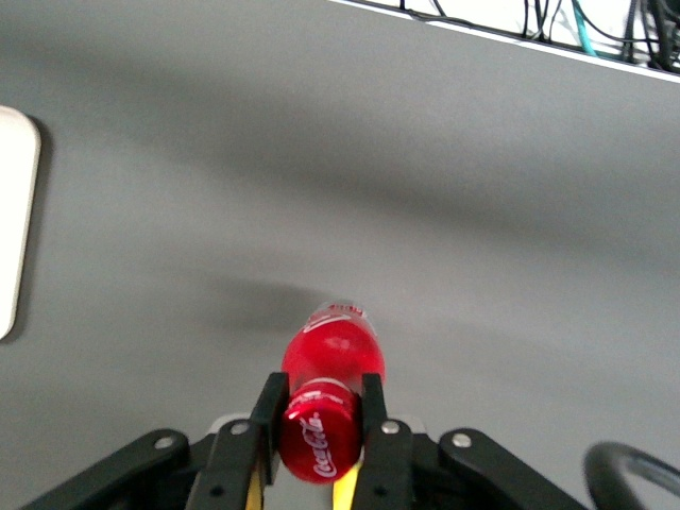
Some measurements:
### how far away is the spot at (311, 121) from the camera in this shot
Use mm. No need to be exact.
435 mm

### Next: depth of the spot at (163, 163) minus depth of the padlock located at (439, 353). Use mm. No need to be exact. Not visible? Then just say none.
none

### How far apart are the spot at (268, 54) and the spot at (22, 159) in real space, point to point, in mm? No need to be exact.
294 mm

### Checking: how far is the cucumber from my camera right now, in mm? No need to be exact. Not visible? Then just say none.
none

